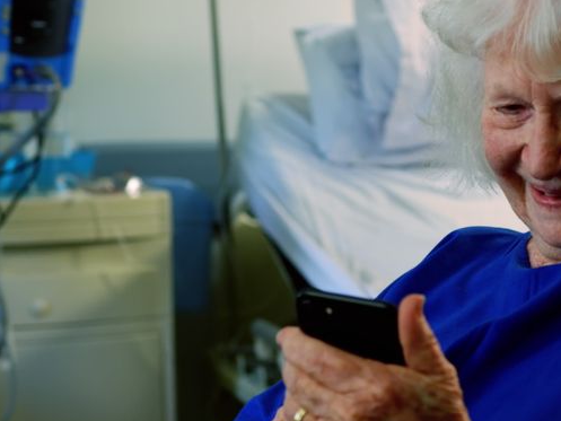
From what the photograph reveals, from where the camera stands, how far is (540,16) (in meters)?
1.04

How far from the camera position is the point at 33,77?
2484 millimetres

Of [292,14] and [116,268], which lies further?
[292,14]

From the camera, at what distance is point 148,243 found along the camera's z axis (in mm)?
2867

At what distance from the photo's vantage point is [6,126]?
2595 millimetres

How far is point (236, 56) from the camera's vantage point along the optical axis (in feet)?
11.9

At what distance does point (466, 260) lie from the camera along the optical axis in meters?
1.30

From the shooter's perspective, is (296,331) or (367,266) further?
(367,266)

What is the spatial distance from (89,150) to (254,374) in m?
0.78

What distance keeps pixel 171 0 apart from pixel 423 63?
2.65 feet

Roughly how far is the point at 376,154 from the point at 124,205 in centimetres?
62

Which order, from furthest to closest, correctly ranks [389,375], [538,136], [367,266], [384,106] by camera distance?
[384,106] > [367,266] > [538,136] > [389,375]

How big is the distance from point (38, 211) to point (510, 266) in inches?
67.7

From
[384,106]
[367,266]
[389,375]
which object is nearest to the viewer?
[389,375]

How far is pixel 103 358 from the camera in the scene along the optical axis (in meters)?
2.81

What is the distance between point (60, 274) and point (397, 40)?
933 millimetres

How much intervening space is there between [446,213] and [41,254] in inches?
33.4

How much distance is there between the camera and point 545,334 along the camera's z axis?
1065mm

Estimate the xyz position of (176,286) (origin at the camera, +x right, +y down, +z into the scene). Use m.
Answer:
(-0.27, 0.20, 3.48)

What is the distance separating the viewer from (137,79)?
11.6ft

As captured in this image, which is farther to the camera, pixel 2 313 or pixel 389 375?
pixel 2 313

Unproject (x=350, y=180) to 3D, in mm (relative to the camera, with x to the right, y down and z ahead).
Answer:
(156, -68, 2954)

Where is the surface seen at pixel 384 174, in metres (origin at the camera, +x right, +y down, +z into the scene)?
(0.23, -0.08, 2.98)
